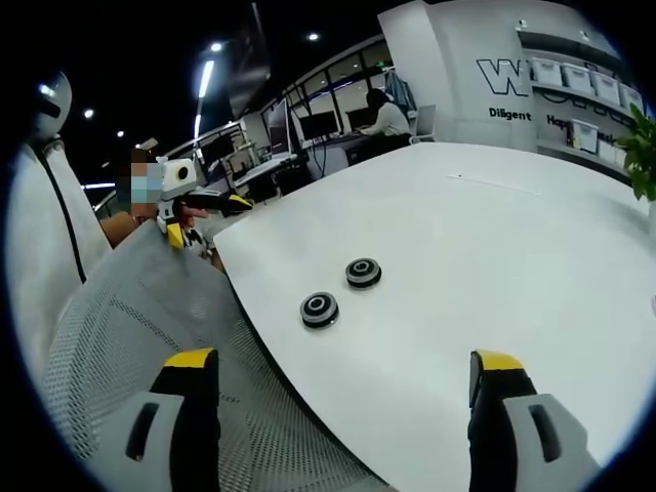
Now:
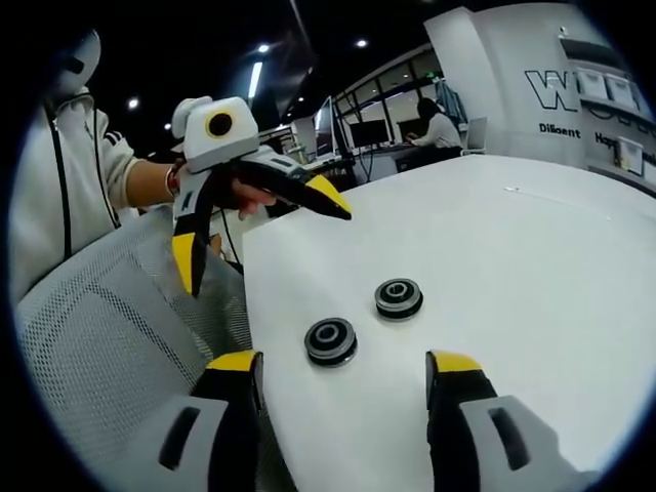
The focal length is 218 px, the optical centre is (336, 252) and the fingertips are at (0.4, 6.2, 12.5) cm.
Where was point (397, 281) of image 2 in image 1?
[361, 260]
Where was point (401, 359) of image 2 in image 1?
[372, 315]
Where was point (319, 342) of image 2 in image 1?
[311, 310]
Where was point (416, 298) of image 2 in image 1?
[376, 271]
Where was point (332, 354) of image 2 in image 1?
[321, 317]
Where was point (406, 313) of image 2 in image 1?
[369, 282]
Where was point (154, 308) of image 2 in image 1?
[159, 310]
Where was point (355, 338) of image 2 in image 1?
[336, 305]
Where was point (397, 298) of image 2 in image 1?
[362, 273]
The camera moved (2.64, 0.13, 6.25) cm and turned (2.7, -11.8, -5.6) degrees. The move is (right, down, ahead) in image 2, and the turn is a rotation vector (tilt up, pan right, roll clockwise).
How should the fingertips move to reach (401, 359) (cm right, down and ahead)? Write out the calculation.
In image 1: (372, 315)
Lens distortion: too large to triangulate
Estimated depth ~ 14.6 cm
Right of the camera ~ 4.9 cm
Down from the camera ~ 8.1 cm
Offset = (right, down, depth) - fingertips = (4.9, 8.1, 14.6) - (0.4, 6.2, 12.5) = (4.5, 1.9, 2.1) cm
Is that point where the fingertips would close? no
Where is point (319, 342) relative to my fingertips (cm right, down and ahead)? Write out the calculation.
In image 1: (311, 310)
Lens distortion: small
Without the rotation = (311, 310) rotated by (-2.7, 11.8, 5.6) degrees = (350, 320)
Parallax in x = 350 - 319 = 31 px
Pixels from centre = 350 - 336 = 14 px
Depth = (focal length * move right - pixels from centre * move ahead) / parallax = (218 * 2.64 - 14 * 6.25) / 31 = (575.52 - 87.5) / 31 = 488.02 / 31 = 15.7 cm
Right of the camera ~ -1.3 cm
Down from the camera ~ 7.0 cm
Offset = (right, down, depth) - fingertips = (-1.3, 7.0, 15.7) - (0.4, 6.2, 12.5) = (-1.7, 0.8, 3.2) cm
Is that point where the fingertips would close? no
